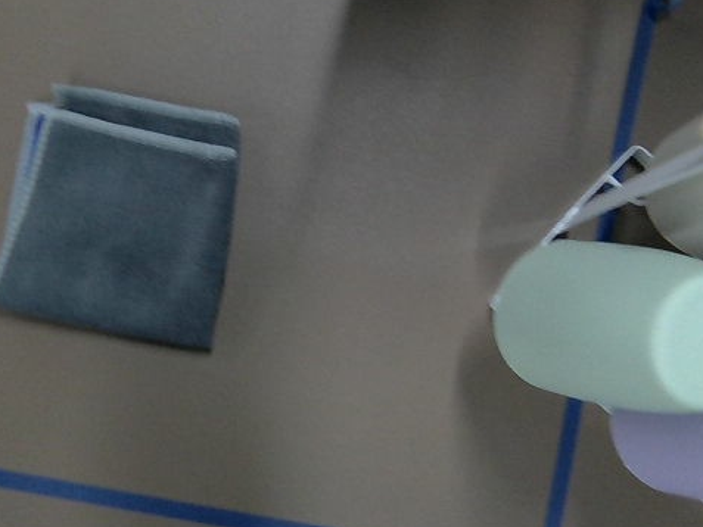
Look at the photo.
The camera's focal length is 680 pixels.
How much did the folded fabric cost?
The photo can't show what it cost, so I can't tell.
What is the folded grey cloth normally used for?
Wiping or drying things
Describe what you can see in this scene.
A folded grey cloth lies on a plain brownish-grey surface marked with blue lines. On the right are rounded pale green, purple and whitish items with a thin white frame beside them. The picture is a little blurry.
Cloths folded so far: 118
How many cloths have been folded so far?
118 cloths have been folded so far.
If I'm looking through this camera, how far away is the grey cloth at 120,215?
The distance between the lens and the grey cloth at 120,215 is 0.392 metres.
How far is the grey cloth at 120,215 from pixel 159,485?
As the crow flies, the grey cloth at 120,215 to pixel 159,485 is 0.153 metres.
